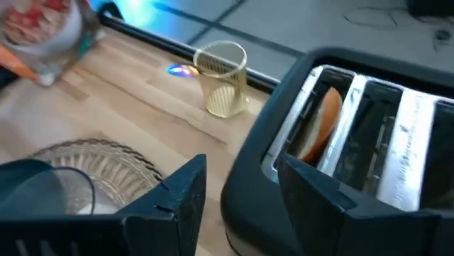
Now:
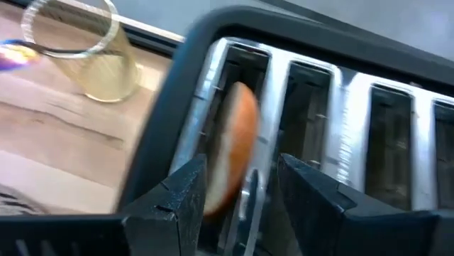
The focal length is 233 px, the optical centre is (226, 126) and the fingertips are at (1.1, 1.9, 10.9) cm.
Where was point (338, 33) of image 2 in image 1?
[409, 64]
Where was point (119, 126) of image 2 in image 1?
[225, 134]
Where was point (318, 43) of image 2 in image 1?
[392, 69]
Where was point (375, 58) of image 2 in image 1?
[438, 80]
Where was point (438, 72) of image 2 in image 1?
out of view
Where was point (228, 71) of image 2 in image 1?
[318, 90]
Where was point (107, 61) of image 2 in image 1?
[226, 90]
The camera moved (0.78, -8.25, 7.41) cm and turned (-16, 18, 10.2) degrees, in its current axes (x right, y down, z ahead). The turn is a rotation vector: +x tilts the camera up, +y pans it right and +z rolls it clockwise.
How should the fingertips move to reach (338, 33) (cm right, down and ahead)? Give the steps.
In image 1: (409, 64)
Lens distortion: small
Corrected for the turn = (409, 64) rotated by (16, -18, -10.2) degrees = (309, -21)
Disparity in y = -21 - 33 = -54 px
Pixels from centre = -21 - 126 = -147 px
Depth = (focal length * move down - pixels from centre * move ahead) / disparity = (233 * (-8.25) - (-147) * 7.41) / (-54) = (-1922.25 - (-1089.27)) / (-54) = -832.98 / (-54) = 15.4 cm
Right of the camera = (x - centre x) * depth / focal length = (338 - 226) * 15.4 / 233 = 7.4 cm
Down from the camera = (y - centre y) * depth / focal length = (33 - 126) * 15.4 / 233 = -6.1 cm
Offset = (right, down, depth) - fingertips = (7.4, -6.1, 15.4) - (1.1, 1.9, 10.9) = (6.3, -8.0, 4.5) cm
Would the fingertips close on that exact spot? no
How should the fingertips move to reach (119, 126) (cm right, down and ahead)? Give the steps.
In image 1: (225, 134)
Lens distortion: small
Corrected for the turn = (225, 134) rotated by (16, -18, -10.2) degrees = (143, 73)
Disparity in y = 73 - 126 = -53 px
Pixels from centre = 73 - 126 = -53 px
Depth = (focal length * move down - pixels from centre * move ahead) / disparity = (233 * (-8.25) - (-53) * 7.41) / (-53) = (-1922.25 - (-392.73)) / (-53) = -1529.52 / (-53) = 28.9 cm
Right of the camera = (x - centre x) * depth / focal length = (119 - 226) * 28.9 / 233 = -13.3 cm
Down from the camera = (y - centre y) * depth / focal length = (126 - 126) * 28.9 / 233 = 0.0 cm
Offset = (right, down, depth) - fingertips = (-13.3, 0.0, 28.9) - (1.1, 1.9, 10.9) = (-14.4, -1.9, 18.0) cm
Would the fingertips close on that exact spot? no
